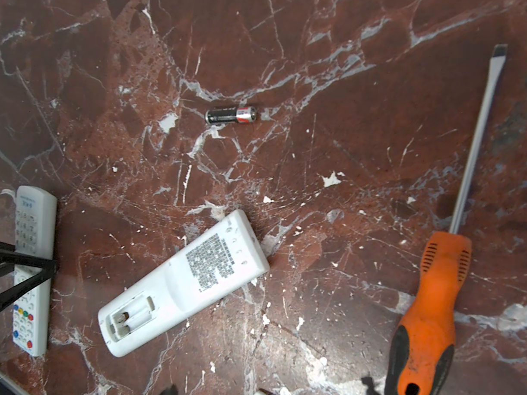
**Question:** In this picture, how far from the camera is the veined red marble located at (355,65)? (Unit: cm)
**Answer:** 19.3

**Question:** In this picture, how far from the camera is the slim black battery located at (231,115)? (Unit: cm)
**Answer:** 22.3

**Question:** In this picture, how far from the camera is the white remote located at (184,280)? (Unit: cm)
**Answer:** 23.7

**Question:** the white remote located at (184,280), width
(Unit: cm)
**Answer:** 4.8

